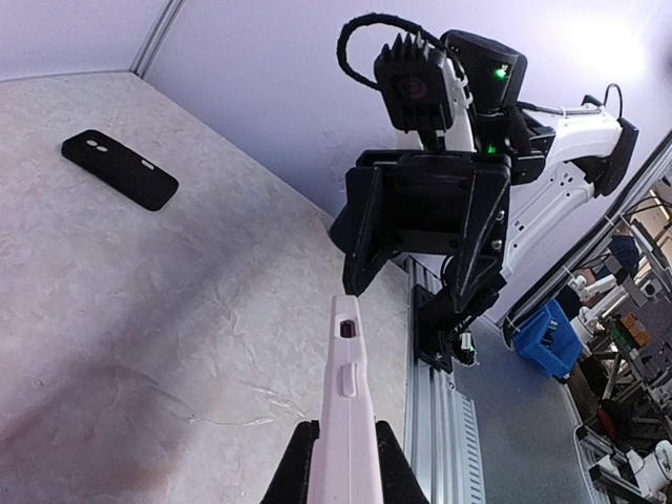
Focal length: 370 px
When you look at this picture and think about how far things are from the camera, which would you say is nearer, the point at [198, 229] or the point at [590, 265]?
Between the point at [198, 229] and the point at [590, 265], the lens is nearest to the point at [198, 229].
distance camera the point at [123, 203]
The camera's distance to the point at [123, 203] comes out to 14.1in.
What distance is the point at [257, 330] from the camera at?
The z-distance from the camera to the point at [257, 330] is 14.0in.
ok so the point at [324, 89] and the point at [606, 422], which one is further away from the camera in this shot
Of the point at [324, 89] and the point at [606, 422], the camera is farther from the point at [606, 422].
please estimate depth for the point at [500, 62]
In camera coordinates, the point at [500, 62] has a depth of 8.9in.
